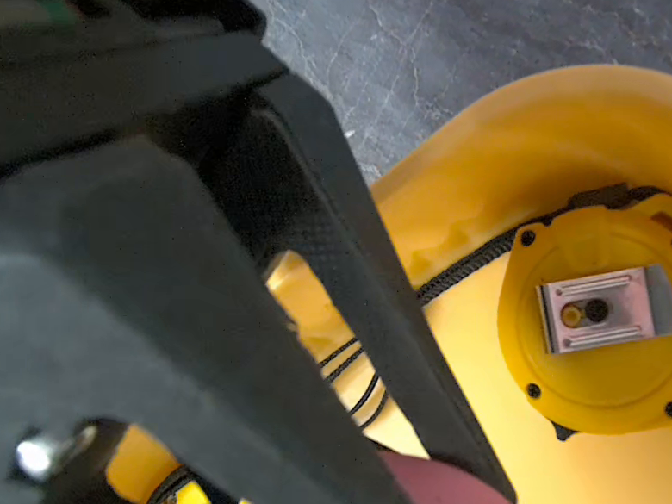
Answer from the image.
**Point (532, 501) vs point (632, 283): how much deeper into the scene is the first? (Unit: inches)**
1.2

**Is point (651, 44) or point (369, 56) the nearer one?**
point (651, 44)

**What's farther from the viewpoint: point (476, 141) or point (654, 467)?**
point (654, 467)

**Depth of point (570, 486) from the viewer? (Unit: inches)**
6.8

